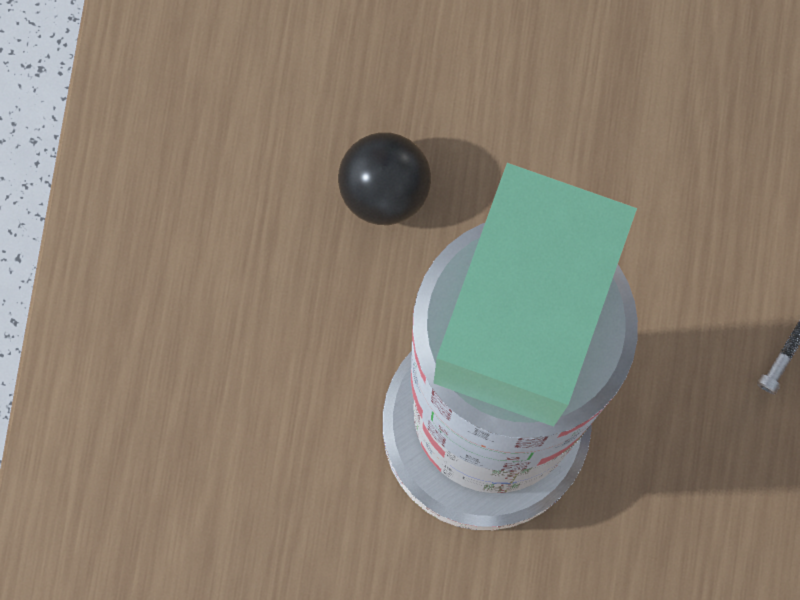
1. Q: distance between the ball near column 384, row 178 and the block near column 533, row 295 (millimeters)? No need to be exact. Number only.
313
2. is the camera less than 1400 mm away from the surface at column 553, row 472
Yes
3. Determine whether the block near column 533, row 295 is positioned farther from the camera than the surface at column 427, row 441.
No
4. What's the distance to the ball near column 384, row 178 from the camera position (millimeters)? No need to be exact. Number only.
868
